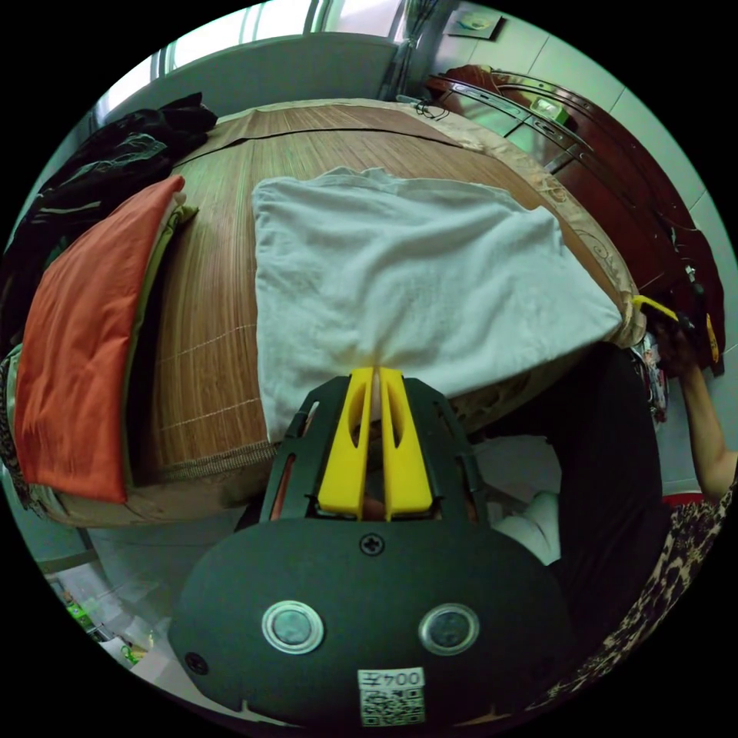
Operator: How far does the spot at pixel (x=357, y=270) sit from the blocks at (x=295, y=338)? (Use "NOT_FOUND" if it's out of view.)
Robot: NOT_FOUND
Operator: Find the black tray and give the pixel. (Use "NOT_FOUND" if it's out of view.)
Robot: NOT_FOUND
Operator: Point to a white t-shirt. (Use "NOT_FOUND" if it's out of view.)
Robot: (x=399, y=277)
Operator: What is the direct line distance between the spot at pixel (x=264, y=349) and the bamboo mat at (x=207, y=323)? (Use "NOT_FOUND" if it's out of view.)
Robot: 10.2 centimeters
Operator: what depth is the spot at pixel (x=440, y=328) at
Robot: 23.7 centimeters
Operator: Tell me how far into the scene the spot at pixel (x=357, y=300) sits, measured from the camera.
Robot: 22.6 centimeters
